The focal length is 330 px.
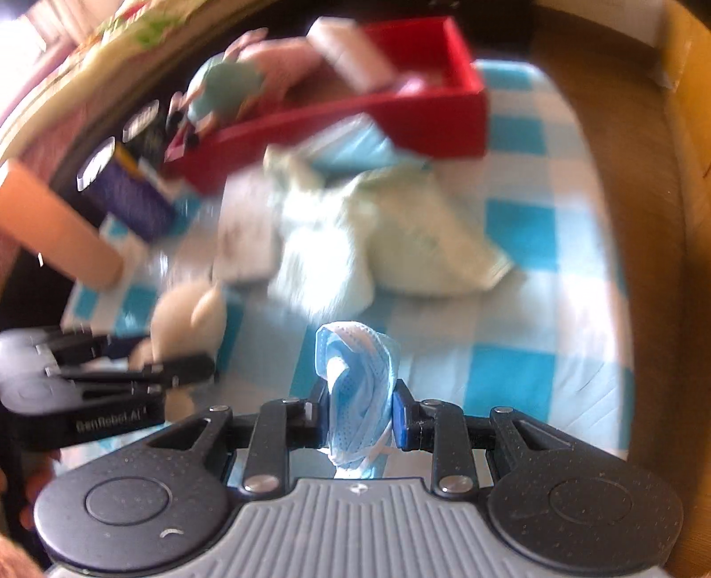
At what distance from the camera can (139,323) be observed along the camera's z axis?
0.866ft

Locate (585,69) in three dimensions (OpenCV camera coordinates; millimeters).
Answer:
(687, -724, 622)

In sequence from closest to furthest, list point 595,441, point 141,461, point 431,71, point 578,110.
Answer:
1. point 141,461
2. point 595,441
3. point 431,71
4. point 578,110

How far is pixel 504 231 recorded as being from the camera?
0.694ft

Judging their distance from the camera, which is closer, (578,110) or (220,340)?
(220,340)

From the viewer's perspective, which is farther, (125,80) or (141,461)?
(125,80)

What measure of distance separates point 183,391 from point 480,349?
178mm

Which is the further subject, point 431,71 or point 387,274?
point 431,71

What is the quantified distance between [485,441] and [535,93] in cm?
34.9

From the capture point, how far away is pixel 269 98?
0.901 ft

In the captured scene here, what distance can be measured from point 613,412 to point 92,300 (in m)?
0.497

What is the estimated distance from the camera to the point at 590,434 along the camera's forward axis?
0.152m

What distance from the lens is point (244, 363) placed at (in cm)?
22.4

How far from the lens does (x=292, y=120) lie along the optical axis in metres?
0.217

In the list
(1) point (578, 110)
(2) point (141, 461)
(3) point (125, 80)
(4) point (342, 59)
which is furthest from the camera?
(1) point (578, 110)

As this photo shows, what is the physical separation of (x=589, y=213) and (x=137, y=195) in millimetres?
386

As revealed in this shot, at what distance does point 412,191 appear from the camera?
21.0cm

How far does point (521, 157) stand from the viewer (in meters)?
0.230

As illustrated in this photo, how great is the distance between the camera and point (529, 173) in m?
0.223

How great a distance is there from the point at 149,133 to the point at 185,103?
0.093 metres

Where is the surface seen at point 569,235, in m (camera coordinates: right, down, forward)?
(0.150, -0.052, 0.197)

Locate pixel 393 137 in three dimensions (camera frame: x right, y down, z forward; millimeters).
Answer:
(26, -131, 229)

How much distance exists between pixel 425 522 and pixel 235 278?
0.726 ft
